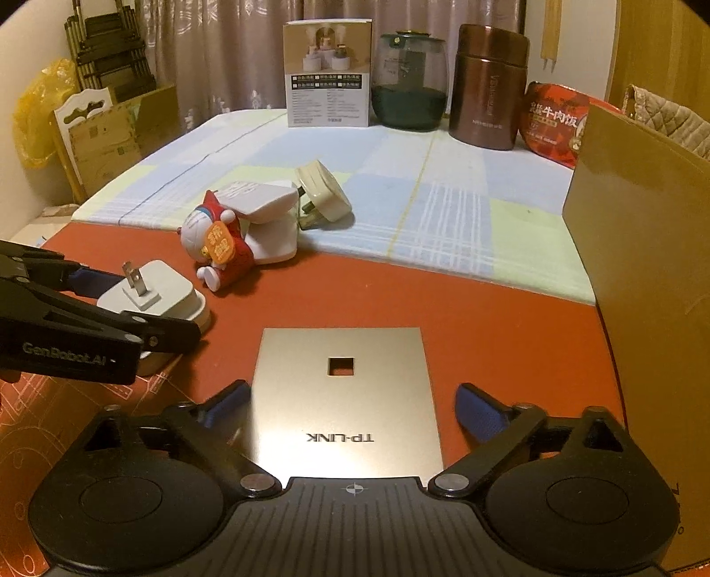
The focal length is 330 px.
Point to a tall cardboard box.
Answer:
(644, 266)

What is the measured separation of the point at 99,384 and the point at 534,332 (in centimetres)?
27.0

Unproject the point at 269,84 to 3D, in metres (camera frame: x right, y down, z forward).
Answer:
(-0.386, -1.025, 1.244)

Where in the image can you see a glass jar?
(408, 80)

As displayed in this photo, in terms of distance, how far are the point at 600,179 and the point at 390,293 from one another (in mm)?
200

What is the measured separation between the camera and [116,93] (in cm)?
108.1

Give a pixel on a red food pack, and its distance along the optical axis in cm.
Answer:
[555,122], 38.8 cm

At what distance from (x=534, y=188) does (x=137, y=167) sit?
1.840 ft

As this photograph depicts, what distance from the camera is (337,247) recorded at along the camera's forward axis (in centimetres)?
24.4

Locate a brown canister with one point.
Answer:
(488,87)

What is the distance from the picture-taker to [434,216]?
0.277m

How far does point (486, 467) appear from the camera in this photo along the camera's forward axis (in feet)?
0.205

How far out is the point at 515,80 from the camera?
353 mm

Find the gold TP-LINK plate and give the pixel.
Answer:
(346,400)

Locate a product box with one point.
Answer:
(327,73)

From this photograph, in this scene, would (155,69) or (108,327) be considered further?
(155,69)

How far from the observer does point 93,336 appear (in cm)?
9.4

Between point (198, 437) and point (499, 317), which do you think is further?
point (499, 317)

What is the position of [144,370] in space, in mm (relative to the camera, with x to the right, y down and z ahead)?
(-117, 35, 158)

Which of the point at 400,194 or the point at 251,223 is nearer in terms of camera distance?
the point at 251,223

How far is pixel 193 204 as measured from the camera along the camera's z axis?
0.301 meters

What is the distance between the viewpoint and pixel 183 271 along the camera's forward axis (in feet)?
0.751

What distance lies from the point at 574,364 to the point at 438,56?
0.468 metres
